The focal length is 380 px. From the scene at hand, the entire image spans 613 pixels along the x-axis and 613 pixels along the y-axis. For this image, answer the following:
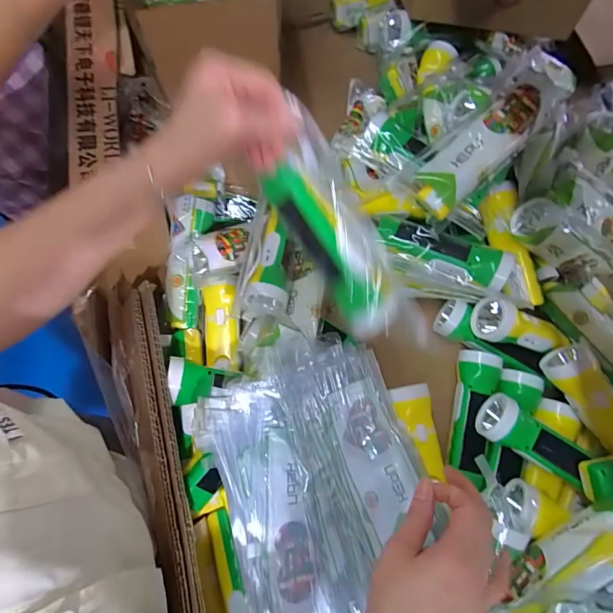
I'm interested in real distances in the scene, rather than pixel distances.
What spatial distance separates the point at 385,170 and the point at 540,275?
0.786 feet

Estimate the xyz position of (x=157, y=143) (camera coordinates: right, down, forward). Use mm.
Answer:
(-105, -115, 268)

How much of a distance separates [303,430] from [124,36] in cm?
52.2

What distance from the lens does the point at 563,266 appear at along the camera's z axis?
0.494m

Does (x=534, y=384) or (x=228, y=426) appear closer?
(x=228, y=426)

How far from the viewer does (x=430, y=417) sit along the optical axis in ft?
1.479

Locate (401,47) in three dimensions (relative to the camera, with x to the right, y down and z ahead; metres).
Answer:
(0.141, -0.382, 0.562)

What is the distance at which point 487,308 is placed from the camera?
1.494 ft

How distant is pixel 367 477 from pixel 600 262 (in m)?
0.400

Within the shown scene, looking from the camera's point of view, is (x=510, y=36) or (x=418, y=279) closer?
(x=418, y=279)

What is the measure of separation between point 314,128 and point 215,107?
7.5 cm

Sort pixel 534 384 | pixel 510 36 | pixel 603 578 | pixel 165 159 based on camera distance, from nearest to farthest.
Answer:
pixel 165 159 < pixel 603 578 < pixel 534 384 < pixel 510 36

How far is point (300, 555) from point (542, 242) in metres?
0.428

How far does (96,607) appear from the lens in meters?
0.193

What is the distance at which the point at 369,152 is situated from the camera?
470mm

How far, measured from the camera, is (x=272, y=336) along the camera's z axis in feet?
1.337

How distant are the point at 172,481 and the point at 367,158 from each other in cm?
42.0

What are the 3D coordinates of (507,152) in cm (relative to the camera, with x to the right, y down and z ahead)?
(21.8, -16.7, 41.2)

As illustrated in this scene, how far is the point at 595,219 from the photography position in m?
0.474

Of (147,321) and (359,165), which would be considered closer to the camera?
(147,321)

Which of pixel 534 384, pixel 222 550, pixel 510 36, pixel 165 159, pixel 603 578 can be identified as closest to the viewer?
pixel 165 159

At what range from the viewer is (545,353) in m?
0.460

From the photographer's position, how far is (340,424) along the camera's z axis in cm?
41.7
